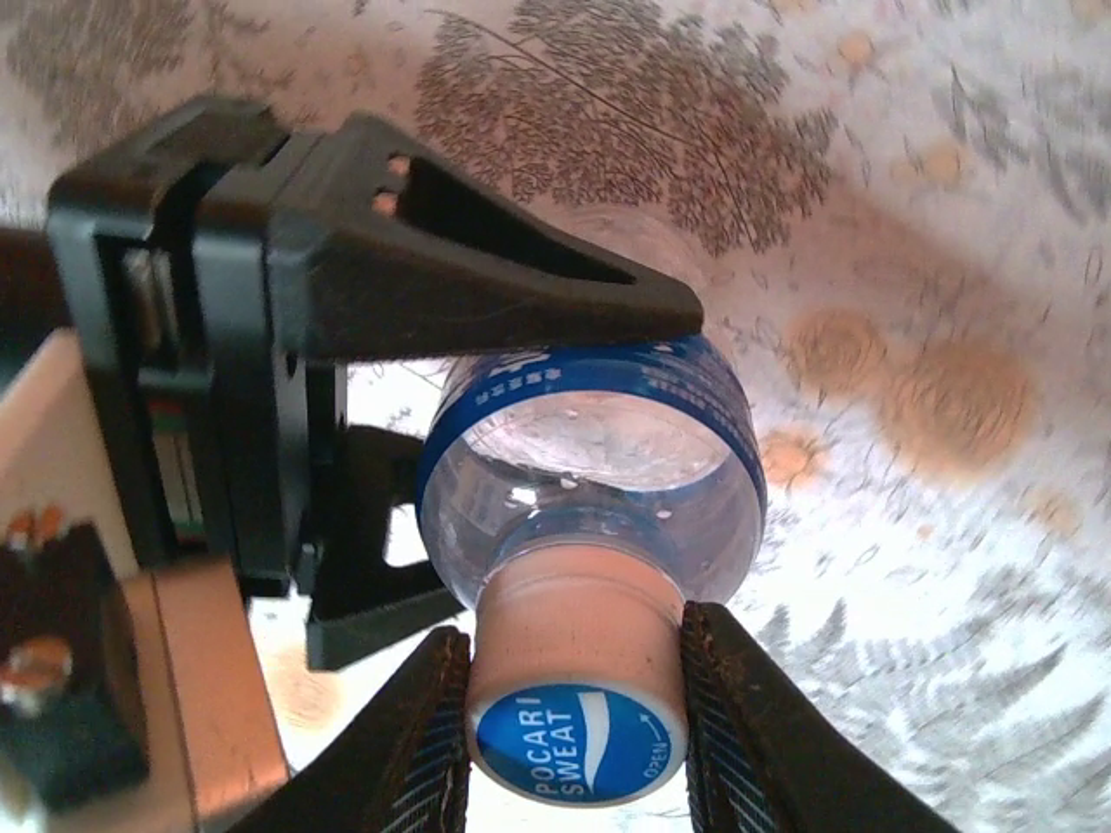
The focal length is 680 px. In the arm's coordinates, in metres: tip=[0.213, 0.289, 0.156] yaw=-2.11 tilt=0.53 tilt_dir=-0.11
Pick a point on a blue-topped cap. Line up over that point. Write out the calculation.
Blue-topped cap: at (578, 738)
Where the gripper would land: (572, 649)
Gap right in the picture ≈ 0.003 m
Gap up in the picture ≈ -0.007 m
Picture right, in the arm's axes = (cos(yaw), sin(yaw)) = (cos(-2.11), sin(-2.11)) = (-0.513, -0.858)
Picture up, in the arm's axes = (-sin(yaw), cos(yaw)) = (0.858, -0.513)
Move = gap right * picture right + gap up * picture up = 0.003 * (-0.513, -0.858) + (-0.007) * (0.858, -0.513) = (-0.008, 0.001) m
New position = tip + move = (0.213, 0.289) + (-0.008, 0.001) = (0.205, 0.290) m
Distance to move = sqrt((-0.008)^2 + 0.001^2) = 0.008 m
Lined up before moving (within 0.02 m)? 0.008 < 0.02, so yes
